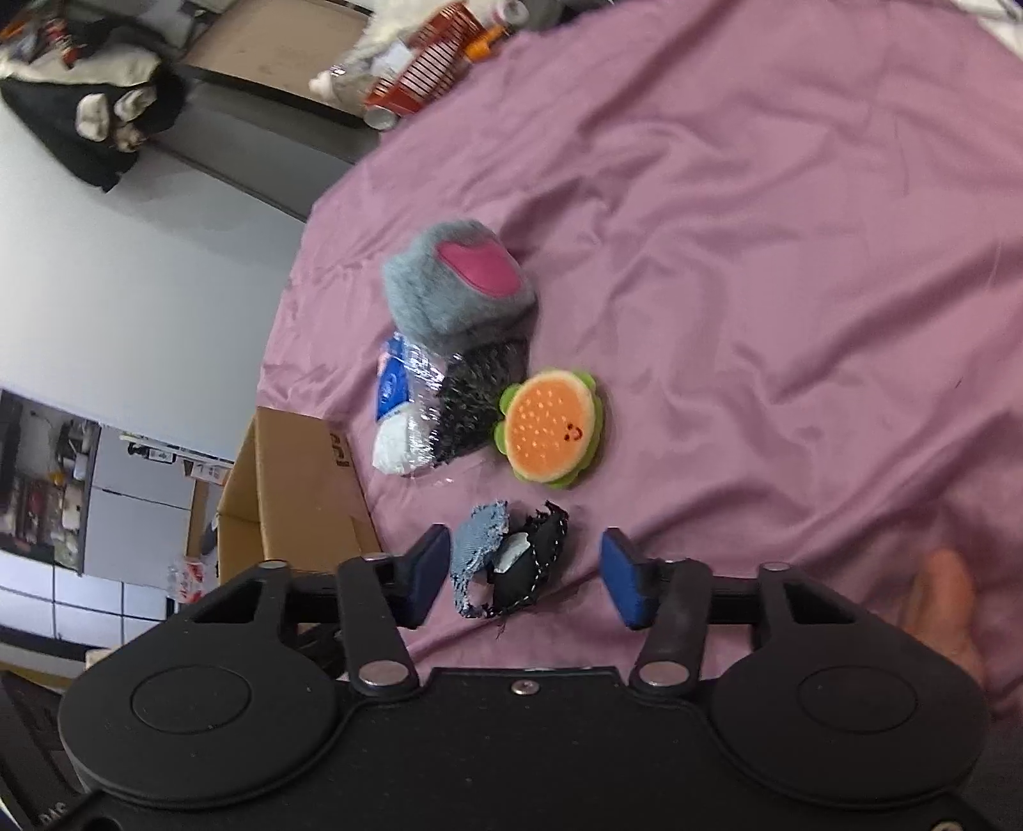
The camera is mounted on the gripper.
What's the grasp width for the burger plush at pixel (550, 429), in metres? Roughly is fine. About 0.05 m.
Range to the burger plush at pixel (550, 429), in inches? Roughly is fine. About 9 in.
